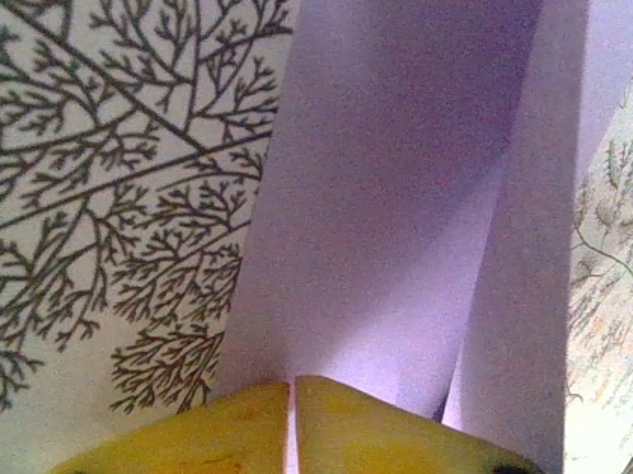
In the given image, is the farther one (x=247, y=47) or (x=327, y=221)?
(x=327, y=221)

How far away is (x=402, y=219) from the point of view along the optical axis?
0.096m

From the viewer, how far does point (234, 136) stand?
63mm

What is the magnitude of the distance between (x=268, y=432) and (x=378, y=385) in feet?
0.160

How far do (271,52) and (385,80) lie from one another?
20 millimetres

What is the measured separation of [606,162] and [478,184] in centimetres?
6.5

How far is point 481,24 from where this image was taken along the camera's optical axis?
8.6 cm

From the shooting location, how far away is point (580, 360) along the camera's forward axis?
243 mm

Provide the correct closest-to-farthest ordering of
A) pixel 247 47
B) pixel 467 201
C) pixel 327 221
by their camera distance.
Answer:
pixel 247 47, pixel 327 221, pixel 467 201

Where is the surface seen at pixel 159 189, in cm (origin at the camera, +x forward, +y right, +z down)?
(6.0, -1.6, -0.5)

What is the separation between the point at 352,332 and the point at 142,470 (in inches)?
1.77

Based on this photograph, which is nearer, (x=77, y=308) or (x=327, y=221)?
(x=77, y=308)

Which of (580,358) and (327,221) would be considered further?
(580,358)

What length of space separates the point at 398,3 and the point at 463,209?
4.8cm

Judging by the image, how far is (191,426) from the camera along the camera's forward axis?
0.076 metres

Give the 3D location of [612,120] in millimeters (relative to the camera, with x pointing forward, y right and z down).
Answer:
(143, 71, -28)

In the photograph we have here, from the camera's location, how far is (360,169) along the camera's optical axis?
3.20 inches

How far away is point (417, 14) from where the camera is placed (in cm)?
7.4

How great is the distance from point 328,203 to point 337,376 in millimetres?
39

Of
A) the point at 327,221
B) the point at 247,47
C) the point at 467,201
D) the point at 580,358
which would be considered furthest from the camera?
the point at 580,358

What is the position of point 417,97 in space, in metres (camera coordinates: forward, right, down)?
(0.083, 0.014, -0.020)

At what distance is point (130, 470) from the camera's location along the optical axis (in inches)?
2.59

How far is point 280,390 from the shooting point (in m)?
0.087
